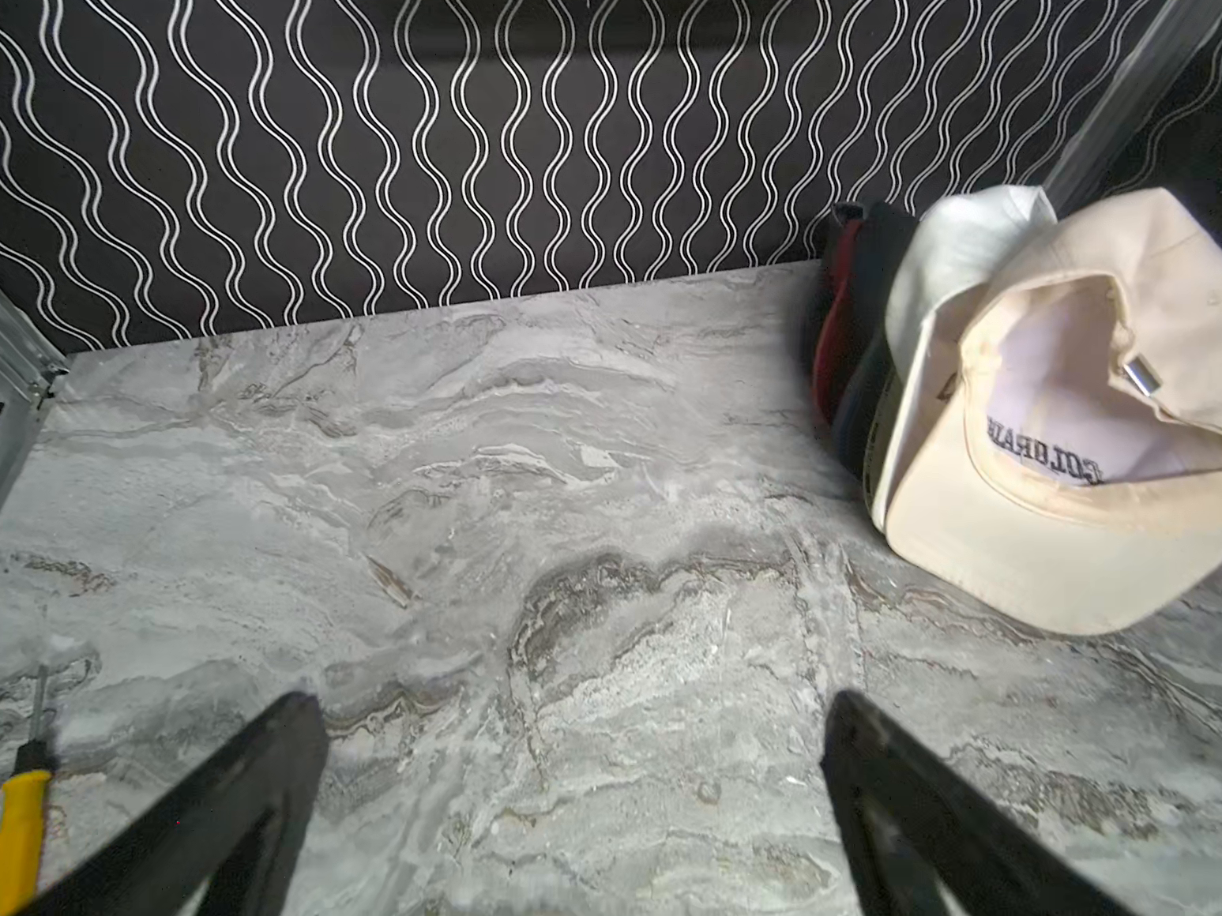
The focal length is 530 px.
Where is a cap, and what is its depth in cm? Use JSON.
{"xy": [1057, 541], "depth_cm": 34.6}
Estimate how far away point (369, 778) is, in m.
0.305
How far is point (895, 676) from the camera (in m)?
0.352
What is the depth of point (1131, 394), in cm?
33.4
